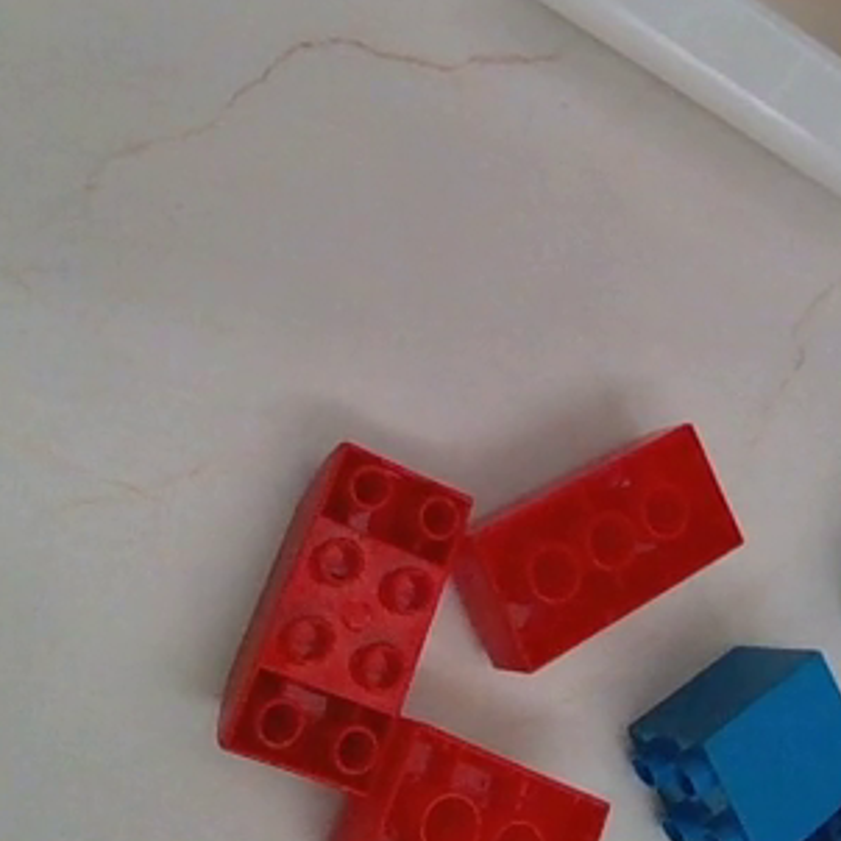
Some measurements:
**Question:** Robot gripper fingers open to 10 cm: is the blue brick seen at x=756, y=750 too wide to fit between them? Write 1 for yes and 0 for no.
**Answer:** 0

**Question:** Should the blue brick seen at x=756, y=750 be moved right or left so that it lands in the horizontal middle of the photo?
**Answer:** left

